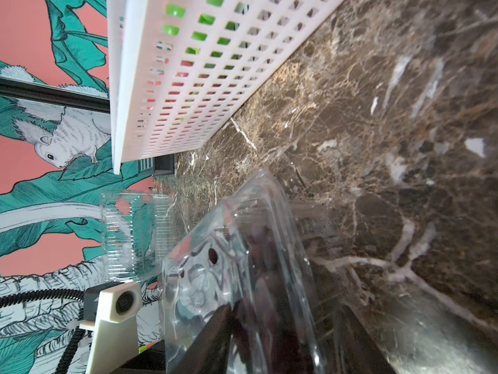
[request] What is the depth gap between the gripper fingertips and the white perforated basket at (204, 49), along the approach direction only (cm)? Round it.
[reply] approx. 7 cm
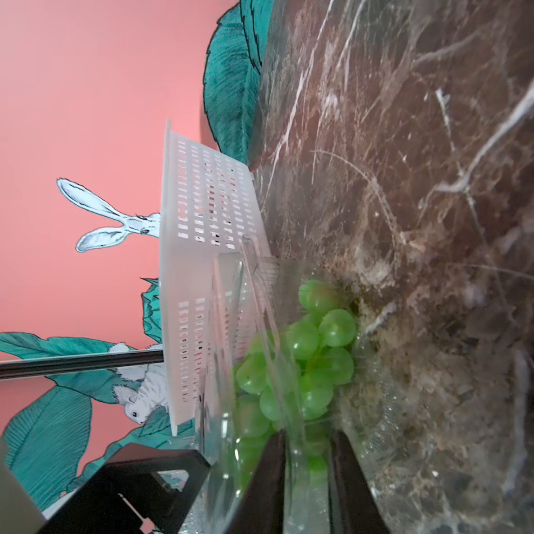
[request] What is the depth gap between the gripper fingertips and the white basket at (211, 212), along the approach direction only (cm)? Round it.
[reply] approx. 23 cm
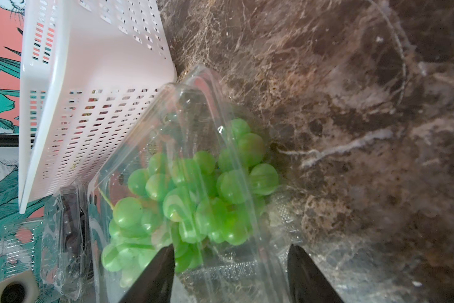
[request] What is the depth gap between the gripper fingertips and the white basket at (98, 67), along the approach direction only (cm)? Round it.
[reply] approx. 9 cm
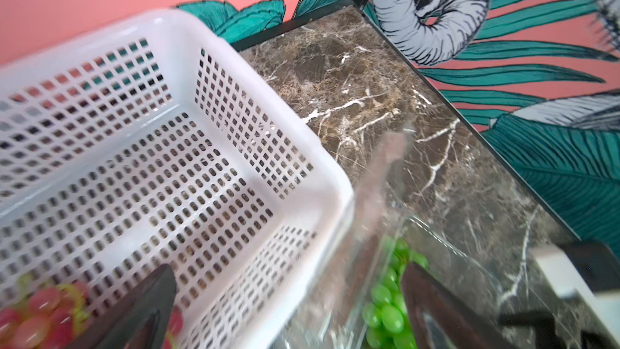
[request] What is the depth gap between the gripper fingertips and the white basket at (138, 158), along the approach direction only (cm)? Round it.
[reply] approx. 17 cm
